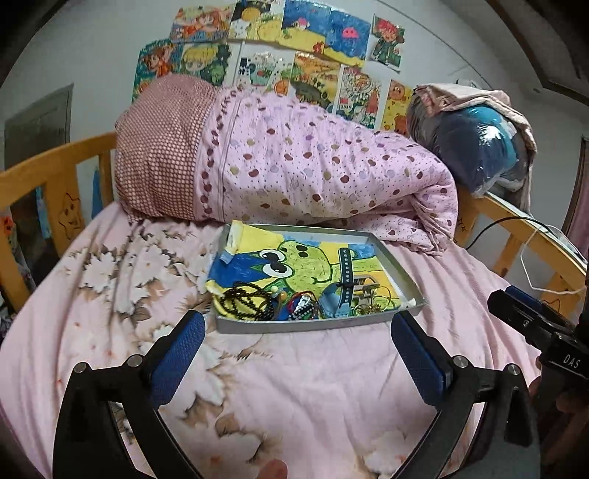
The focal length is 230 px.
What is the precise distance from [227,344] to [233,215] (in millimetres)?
278

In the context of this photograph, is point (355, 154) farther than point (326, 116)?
No

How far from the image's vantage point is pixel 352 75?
0.934 metres

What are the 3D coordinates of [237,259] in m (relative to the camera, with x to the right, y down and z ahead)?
(-0.108, 0.021, 0.411)

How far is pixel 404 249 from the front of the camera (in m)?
0.537

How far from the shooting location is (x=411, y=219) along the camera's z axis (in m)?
0.564

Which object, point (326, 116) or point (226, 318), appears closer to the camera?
point (226, 318)

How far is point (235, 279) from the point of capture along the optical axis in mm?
362

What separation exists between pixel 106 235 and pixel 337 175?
509 millimetres

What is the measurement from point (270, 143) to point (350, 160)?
0.177m

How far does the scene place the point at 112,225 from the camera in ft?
1.251

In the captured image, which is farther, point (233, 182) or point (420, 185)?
point (420, 185)

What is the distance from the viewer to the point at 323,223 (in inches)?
22.49

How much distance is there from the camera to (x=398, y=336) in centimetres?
9.9

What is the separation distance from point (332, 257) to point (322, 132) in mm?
295

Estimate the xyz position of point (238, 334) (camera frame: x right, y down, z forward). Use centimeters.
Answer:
(-7.6, 11.3, 27.5)

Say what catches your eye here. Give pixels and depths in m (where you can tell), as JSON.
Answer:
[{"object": "silver hair clip", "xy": [366, 289], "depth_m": 0.354}, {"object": "black bead necklace", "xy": [243, 300]}, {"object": "rolled pink quilt", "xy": [313, 166], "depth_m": 0.442}, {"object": "grey metal tray", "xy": [399, 271], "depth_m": 0.428}, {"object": "dark strap", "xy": [344, 284], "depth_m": 0.298}]

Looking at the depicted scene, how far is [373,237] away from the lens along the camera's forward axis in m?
0.525
